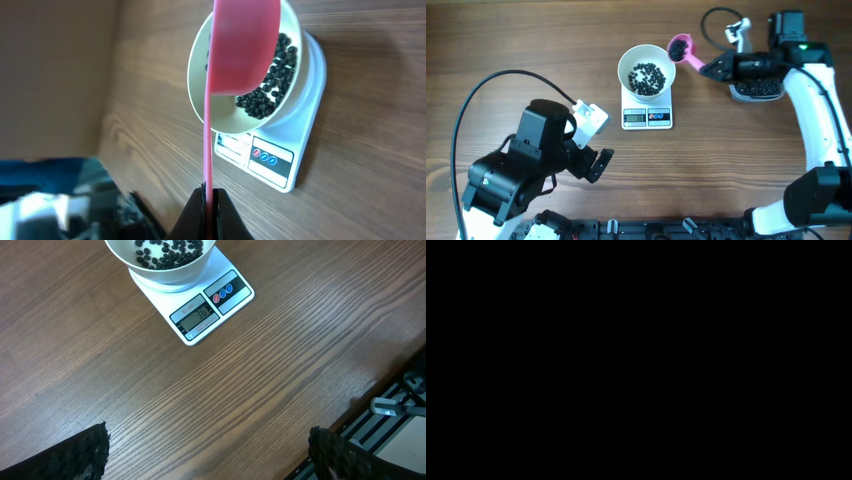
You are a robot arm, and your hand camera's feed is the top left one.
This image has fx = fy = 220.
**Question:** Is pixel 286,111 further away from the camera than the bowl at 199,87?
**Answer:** no

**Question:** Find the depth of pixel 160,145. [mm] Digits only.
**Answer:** 562

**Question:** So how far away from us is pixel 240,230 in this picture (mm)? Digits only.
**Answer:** 60

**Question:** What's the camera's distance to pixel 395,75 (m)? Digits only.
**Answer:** 0.223

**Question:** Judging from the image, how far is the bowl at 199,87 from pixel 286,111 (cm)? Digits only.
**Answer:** 13.0

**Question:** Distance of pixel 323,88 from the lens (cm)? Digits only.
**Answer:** 26.5

